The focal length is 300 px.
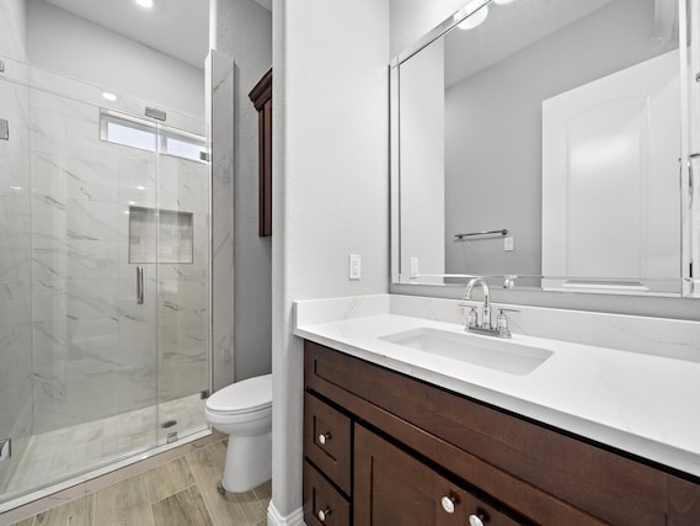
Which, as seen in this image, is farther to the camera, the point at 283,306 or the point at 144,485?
the point at 144,485

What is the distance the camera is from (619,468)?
1.50 ft

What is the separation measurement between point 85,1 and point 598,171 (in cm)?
350

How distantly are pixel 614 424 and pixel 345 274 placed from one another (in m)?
1.05

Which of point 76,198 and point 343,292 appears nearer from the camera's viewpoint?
point 343,292

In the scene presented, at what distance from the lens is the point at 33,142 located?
6.27 feet

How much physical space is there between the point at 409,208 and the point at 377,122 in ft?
1.57

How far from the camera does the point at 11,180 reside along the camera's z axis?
67.6 inches

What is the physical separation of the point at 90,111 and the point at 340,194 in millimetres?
2035

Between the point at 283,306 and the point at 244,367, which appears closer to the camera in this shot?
the point at 283,306

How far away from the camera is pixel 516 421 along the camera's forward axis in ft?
1.88

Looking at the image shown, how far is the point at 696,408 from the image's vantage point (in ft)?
1.68

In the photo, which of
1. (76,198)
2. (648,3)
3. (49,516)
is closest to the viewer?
(648,3)

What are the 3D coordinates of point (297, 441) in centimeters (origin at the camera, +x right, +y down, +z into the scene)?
(-21, 73, 122)

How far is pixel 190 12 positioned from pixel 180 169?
4.10ft

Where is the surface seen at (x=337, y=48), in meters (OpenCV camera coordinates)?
(-0.05, -0.98, 1.37)

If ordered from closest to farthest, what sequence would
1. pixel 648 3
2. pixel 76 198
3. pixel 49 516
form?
pixel 648 3 < pixel 49 516 < pixel 76 198

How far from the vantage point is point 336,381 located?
1.03 meters

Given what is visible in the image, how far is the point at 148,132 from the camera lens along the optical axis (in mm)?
2228

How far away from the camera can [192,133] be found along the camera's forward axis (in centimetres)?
231

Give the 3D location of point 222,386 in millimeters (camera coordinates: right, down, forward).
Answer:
(-881, 851, 2079)

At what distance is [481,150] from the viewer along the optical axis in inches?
50.8

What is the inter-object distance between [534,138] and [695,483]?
1.09 meters
